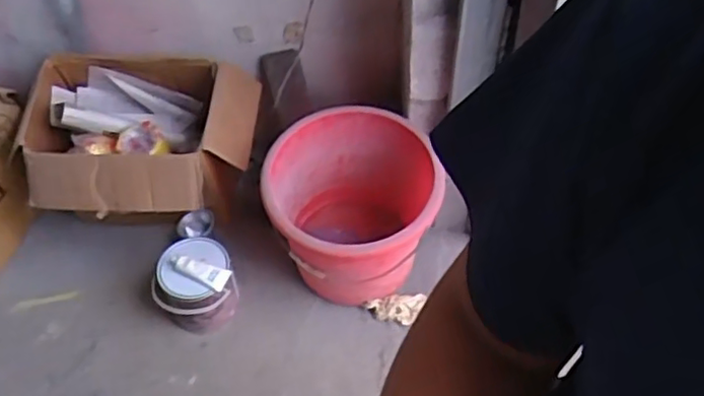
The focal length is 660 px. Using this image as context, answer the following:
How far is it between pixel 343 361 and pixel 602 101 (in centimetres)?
129.7

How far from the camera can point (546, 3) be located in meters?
1.041

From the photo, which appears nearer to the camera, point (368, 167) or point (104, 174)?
point (104, 174)

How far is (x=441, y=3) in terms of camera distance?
124.3 centimetres

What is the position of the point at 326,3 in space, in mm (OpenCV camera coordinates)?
(-57, -429, 1450)

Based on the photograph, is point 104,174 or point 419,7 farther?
point 104,174

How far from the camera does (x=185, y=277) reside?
143.8cm

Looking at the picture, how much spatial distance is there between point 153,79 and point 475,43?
2.853 ft

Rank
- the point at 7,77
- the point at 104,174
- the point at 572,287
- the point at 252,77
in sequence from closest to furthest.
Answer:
1. the point at 572,287
2. the point at 104,174
3. the point at 252,77
4. the point at 7,77

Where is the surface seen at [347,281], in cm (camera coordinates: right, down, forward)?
(-1.0, 18.4, 143.9)

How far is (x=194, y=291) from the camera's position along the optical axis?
142.8cm

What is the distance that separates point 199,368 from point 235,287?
199 mm

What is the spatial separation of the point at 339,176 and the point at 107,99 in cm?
63.5

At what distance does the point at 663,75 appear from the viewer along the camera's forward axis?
23.5 cm

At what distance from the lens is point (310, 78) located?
1668mm

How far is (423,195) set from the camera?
1746 mm

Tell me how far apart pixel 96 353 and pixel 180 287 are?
27.9cm

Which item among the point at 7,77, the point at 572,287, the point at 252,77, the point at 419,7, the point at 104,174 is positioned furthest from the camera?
the point at 7,77

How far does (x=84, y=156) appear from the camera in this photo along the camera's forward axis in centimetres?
143.6

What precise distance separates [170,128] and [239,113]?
1.011 feet

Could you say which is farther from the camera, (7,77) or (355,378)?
(7,77)

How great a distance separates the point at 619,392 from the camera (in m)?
0.290

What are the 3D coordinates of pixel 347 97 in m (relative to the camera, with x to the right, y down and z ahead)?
(-0.013, -0.278, 1.823)
